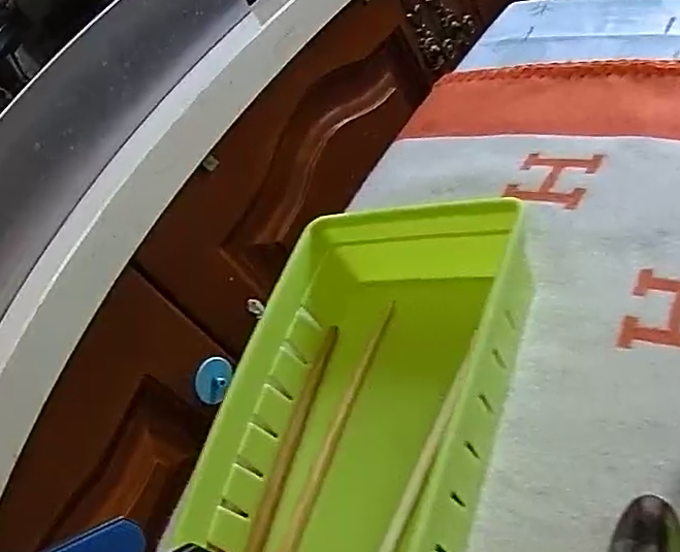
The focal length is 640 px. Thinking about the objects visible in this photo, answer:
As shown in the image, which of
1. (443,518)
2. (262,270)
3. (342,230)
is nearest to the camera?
(443,518)

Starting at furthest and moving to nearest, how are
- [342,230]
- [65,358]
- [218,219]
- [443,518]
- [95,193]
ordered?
[218,219]
[95,193]
[65,358]
[342,230]
[443,518]

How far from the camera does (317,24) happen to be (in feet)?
1.652

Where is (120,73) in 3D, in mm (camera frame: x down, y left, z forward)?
(-158, 171, 443)

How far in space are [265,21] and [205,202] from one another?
15.2 cm

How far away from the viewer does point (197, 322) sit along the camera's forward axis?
0.473 meters

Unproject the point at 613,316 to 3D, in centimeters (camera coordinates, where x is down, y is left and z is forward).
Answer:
(1.5, -11.8, 25.6)

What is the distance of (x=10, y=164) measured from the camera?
0.385 metres

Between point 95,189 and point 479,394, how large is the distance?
31.7 cm

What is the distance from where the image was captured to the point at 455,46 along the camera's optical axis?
0.670 m

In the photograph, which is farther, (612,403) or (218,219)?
(218,219)

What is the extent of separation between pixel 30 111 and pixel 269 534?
32.2 cm

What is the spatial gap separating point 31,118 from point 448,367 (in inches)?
13.00

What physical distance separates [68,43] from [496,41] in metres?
0.326

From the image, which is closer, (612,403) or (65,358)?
(612,403)

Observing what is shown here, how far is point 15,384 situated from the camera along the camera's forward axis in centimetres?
34.2

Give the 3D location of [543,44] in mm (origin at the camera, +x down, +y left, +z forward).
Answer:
(-185, -142, 448)

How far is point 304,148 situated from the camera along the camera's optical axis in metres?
0.550

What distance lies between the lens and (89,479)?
40.5cm

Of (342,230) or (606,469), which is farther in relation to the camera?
(342,230)

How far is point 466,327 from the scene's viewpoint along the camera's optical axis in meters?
0.291

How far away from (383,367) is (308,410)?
1.71 inches

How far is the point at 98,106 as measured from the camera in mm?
433
